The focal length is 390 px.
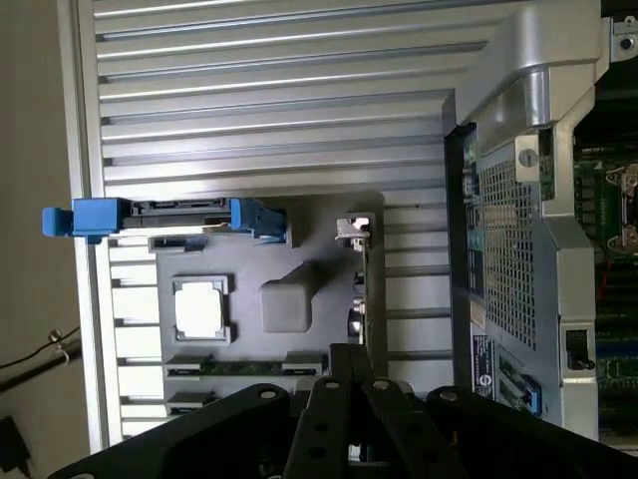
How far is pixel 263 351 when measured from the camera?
370mm

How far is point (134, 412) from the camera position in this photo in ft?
1.299

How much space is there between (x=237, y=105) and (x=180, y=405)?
28.5cm

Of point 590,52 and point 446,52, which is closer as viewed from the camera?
point 590,52

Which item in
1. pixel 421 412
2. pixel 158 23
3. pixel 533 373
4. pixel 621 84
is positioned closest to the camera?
pixel 421 412

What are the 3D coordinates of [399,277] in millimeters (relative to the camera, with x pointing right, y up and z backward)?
(75, -31, -365)

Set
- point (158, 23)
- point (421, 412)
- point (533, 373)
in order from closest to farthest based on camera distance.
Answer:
point (421, 412)
point (533, 373)
point (158, 23)

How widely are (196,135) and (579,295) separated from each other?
0.335 meters

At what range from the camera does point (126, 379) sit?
39.4 centimetres

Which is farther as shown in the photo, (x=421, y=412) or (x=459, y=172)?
(x=459, y=172)

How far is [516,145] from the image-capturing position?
0.665 feet

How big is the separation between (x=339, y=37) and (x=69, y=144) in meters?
0.284

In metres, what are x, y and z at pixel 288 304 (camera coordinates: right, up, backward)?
(-0.017, -0.035, -0.225)

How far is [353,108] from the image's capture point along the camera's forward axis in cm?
36.3

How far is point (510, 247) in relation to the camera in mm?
246

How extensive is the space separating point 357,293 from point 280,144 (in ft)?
0.538

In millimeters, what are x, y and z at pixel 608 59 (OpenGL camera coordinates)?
(139, 88, -186)

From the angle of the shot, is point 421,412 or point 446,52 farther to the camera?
point 446,52

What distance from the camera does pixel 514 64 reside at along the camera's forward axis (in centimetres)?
19.4

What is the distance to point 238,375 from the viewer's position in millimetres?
350

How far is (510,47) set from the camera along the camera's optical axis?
0.645ft

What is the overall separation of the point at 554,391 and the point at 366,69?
29.6 cm

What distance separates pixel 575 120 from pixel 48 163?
1522 millimetres
